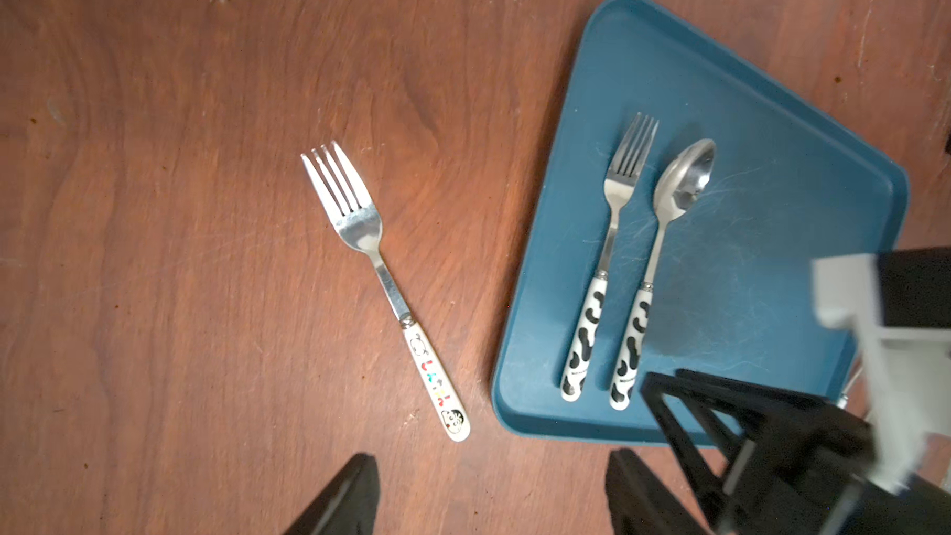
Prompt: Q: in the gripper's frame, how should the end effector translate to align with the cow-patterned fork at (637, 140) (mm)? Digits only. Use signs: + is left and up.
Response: (-91, 47)

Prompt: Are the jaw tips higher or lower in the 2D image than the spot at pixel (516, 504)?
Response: higher

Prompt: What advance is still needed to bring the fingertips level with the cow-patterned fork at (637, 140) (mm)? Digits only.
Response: 175

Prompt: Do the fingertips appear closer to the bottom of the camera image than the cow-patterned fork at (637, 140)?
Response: yes

